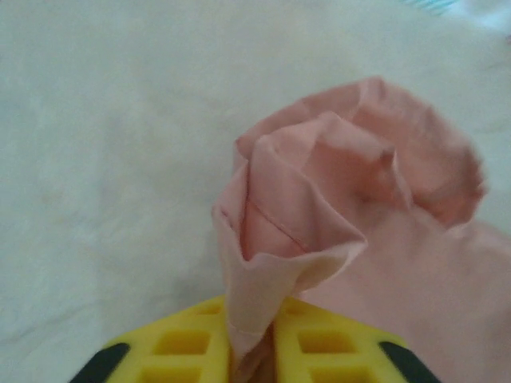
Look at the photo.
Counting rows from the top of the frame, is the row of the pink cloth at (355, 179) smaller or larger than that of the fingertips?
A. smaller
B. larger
A. smaller
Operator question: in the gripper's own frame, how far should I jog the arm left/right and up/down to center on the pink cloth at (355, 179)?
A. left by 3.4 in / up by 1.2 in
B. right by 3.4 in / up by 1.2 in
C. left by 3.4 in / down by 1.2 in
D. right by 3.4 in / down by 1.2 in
D. right by 3.4 in / down by 1.2 in
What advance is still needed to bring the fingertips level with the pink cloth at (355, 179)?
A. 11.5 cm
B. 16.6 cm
B. 16.6 cm
